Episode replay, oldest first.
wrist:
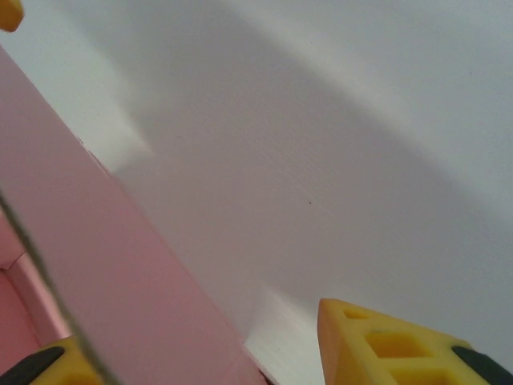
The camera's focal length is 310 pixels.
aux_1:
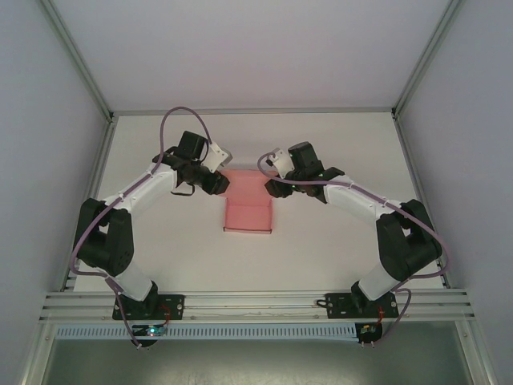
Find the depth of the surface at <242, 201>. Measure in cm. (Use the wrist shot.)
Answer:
about 21.7 cm
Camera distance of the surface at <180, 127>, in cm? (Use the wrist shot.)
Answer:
about 24.1 cm
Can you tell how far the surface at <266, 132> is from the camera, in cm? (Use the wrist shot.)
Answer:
about 23.1 cm
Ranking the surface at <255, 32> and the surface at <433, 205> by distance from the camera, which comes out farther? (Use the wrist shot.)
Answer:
the surface at <255, 32>
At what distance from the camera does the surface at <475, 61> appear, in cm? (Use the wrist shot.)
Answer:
about 22.9 cm
